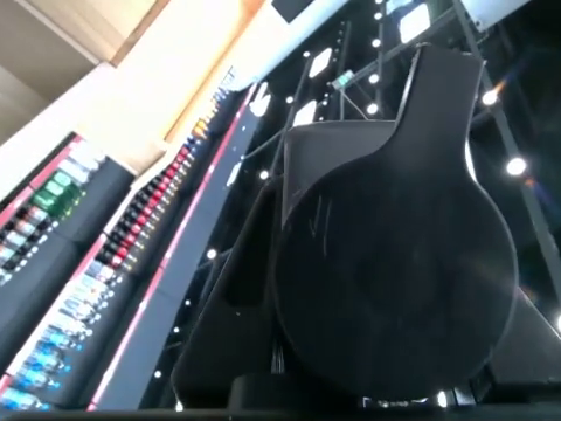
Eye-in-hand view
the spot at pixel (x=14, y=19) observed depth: 26 inches
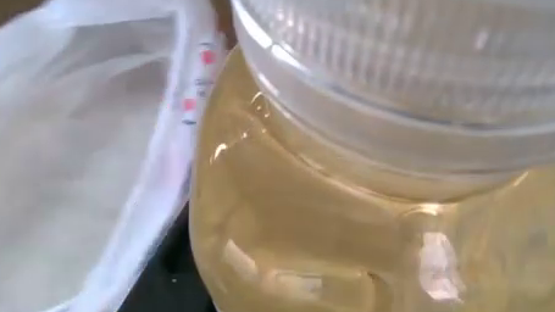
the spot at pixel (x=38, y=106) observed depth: 16 inches
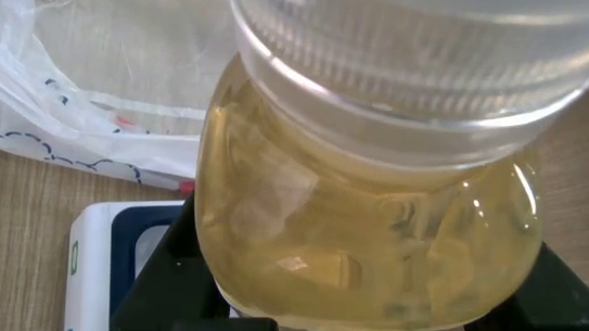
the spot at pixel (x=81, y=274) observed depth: 7 inches
